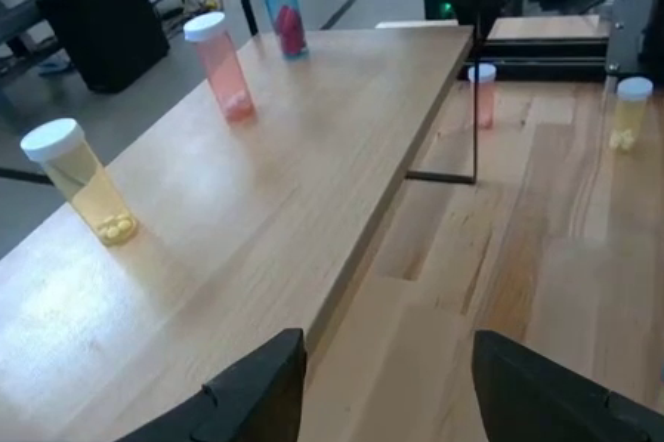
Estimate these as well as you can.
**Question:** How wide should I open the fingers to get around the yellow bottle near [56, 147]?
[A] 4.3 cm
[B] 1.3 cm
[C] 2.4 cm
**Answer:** C

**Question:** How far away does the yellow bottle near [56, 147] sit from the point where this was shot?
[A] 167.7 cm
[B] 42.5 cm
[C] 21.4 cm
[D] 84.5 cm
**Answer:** C

